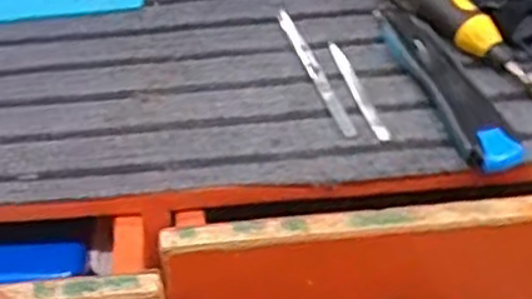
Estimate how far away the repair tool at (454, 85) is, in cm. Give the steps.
Edges: (388, 7), (506, 171)
Physical size across the line of sight ≈ 13.1 cm
Size in pixels = √((506 − 388)² + (171 − 7)²) = 202 px
Focal length ≈ 820 px
Distance = focal length × physical size / size in pixels = 820 × 13.1 / 202 = 53.2 cm
